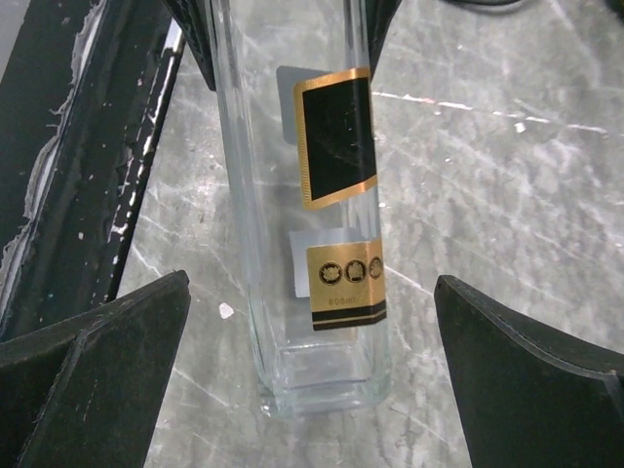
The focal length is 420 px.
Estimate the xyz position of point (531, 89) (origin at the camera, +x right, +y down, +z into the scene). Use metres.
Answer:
(0.164, -0.108, 0.308)

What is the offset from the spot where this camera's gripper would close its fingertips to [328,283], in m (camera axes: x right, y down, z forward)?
(0.008, 0.003, 0.029)

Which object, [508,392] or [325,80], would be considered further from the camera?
[325,80]

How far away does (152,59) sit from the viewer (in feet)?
1.036

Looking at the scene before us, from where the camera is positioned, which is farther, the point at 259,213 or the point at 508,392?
the point at 259,213

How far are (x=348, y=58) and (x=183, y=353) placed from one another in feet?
0.666

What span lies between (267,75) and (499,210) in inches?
7.69

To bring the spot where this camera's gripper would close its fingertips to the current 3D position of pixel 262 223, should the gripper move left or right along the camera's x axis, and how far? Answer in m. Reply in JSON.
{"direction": "left", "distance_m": 0.020}

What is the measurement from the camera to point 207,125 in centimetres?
30.5

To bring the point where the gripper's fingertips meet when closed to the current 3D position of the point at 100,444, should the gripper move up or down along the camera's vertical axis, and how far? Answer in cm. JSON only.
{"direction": "down", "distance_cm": 2.9}

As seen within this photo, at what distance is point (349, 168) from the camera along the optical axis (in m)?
0.173

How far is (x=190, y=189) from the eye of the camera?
0.295 meters

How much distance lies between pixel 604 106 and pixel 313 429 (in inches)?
12.12

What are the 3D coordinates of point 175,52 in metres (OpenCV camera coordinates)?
(-0.102, -0.136, 0.318)

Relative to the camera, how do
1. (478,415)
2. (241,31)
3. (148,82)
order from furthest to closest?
1. (148,82)
2. (241,31)
3. (478,415)

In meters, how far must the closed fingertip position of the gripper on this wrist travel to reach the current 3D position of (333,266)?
0.030

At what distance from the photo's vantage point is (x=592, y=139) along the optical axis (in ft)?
0.980

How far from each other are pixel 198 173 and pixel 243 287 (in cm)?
8.6

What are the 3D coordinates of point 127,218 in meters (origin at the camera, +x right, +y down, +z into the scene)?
(-0.125, -0.010, 0.291)

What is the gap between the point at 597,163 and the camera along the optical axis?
295 millimetres

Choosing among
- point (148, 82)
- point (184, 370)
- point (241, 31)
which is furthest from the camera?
point (148, 82)

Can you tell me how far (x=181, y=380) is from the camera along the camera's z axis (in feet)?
0.880

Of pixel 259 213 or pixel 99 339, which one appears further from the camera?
pixel 259 213

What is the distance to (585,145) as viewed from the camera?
0.298m

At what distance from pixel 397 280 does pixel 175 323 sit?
0.567 feet

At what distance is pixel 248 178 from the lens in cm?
17.7

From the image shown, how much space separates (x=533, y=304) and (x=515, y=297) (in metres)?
0.013
